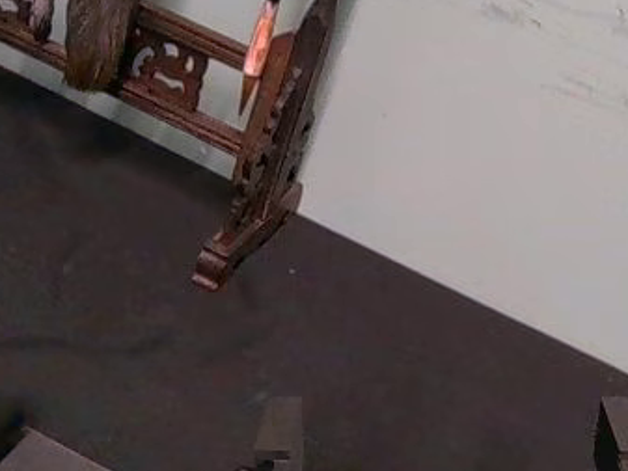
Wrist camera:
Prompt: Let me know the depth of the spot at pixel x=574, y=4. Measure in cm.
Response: 34.2 centimeters

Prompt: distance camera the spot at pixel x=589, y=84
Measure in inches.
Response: 14.0 inches

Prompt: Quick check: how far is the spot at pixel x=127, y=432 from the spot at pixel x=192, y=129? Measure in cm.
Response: 16.5 centimeters

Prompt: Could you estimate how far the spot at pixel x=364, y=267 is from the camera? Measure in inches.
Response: 16.9 inches

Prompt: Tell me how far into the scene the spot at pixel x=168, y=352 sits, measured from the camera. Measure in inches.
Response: 13.2 inches

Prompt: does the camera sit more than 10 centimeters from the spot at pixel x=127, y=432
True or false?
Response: true

